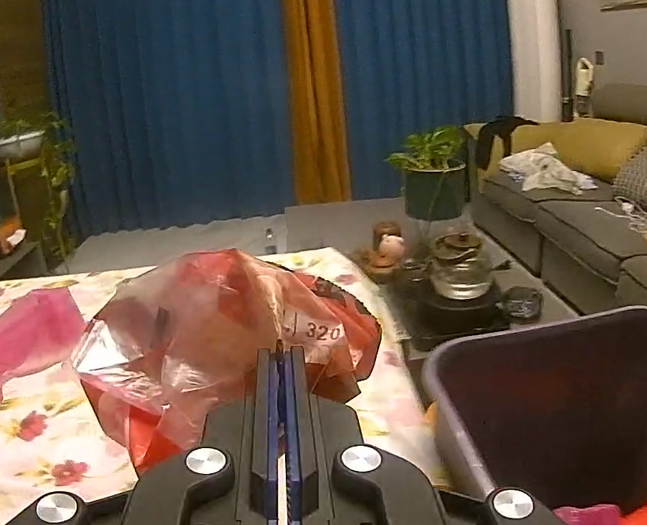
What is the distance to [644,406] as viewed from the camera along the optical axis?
336 millimetres

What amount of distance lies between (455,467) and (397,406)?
9.8 centimetres

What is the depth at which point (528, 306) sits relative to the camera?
1.087m

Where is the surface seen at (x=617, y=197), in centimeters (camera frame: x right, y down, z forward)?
(138.9, -29.1, 196.6)

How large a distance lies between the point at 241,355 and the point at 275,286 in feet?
0.070

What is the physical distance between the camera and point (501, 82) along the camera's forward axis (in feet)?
10.293

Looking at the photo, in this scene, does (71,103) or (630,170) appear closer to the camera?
(630,170)

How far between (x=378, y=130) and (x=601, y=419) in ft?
9.972

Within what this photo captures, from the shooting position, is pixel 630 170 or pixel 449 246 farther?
pixel 630 170

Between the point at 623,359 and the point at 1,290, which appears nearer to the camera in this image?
the point at 623,359

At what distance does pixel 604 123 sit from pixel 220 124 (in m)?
2.390

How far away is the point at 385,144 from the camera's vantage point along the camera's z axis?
3235mm

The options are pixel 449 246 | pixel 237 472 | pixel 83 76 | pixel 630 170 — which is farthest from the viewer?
pixel 83 76

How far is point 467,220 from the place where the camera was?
2946 mm

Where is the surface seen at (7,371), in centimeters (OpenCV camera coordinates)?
(-13.2, 4.8, 16.9)

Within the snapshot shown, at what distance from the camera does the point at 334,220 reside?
6.083ft

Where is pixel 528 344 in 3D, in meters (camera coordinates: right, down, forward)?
(0.147, 0.058, 0.321)

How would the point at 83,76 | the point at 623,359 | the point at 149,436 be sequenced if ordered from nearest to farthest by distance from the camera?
the point at 149,436 → the point at 623,359 → the point at 83,76

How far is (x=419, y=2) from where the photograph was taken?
2921 millimetres

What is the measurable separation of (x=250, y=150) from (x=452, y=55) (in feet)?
5.087

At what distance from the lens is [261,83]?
3.021 m

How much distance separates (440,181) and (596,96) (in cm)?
205.0

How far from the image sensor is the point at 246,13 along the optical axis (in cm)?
285.2
